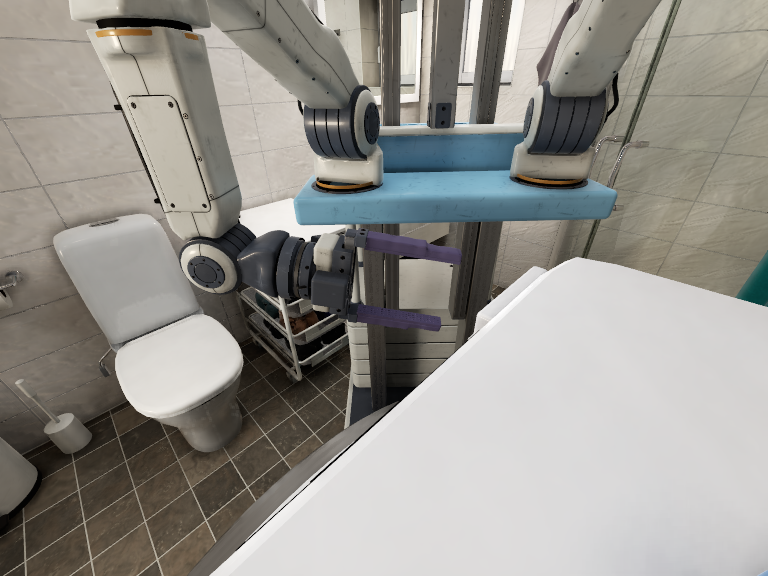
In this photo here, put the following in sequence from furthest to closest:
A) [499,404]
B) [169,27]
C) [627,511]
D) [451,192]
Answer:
[451,192]
[169,27]
[499,404]
[627,511]

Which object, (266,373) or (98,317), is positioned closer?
(98,317)

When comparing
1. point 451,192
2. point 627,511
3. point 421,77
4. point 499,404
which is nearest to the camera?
point 627,511

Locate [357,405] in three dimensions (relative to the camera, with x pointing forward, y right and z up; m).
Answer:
(1.219, -0.102, -0.452)

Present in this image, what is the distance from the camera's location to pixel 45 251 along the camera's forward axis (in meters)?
1.136

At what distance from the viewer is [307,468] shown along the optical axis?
228mm

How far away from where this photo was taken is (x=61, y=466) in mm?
1266

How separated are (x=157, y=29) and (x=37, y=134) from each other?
4.224ft

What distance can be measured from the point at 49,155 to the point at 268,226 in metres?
0.714

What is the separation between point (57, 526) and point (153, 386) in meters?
0.623

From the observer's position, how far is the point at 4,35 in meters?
0.912

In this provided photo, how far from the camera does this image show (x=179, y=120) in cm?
25.5

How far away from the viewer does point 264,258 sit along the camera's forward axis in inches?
12.50

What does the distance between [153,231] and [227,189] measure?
3.799 feet

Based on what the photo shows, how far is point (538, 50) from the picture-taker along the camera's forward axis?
1.590 meters

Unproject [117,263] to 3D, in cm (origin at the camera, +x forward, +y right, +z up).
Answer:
(115.0, -96.6, 8.9)

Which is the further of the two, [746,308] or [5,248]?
[5,248]

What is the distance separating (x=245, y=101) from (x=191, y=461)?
154.1 centimetres

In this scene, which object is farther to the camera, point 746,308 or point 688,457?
point 746,308

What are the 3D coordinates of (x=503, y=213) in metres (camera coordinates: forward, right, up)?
(0.534, 0.201, 0.126)

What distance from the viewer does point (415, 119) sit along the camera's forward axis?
86.41 inches

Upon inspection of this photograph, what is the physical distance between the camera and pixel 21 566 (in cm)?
100.2

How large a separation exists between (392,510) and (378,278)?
2.485 feet
